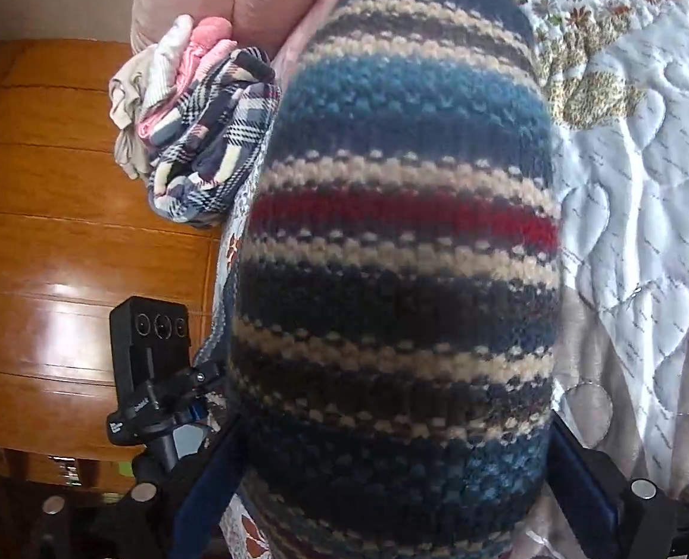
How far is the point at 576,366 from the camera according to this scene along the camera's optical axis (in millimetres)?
94

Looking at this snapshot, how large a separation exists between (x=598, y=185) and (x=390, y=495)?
0.352ft

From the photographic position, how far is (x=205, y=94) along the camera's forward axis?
19.68 inches

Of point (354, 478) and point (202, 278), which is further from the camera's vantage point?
point (202, 278)

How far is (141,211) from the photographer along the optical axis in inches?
64.95

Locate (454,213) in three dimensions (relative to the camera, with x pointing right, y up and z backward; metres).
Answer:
(0.021, 0.013, -0.070)

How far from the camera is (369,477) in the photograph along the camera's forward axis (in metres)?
0.071

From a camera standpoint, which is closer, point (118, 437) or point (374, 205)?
point (374, 205)

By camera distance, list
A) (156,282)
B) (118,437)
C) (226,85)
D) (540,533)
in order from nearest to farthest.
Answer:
(540,533) < (118,437) < (226,85) < (156,282)

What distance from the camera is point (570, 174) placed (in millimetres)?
101

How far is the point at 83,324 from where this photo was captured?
1.413m

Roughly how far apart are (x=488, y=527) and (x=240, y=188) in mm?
571

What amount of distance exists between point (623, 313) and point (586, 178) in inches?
1.79

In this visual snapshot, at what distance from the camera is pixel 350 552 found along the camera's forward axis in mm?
73

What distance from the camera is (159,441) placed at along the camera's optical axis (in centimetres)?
24.1

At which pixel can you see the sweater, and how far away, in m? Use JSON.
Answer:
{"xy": [398, 287], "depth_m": 0.071}

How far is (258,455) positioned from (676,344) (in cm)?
12.1

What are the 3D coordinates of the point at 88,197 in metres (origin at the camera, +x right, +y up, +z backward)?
(-1.314, 0.443, -1.495)
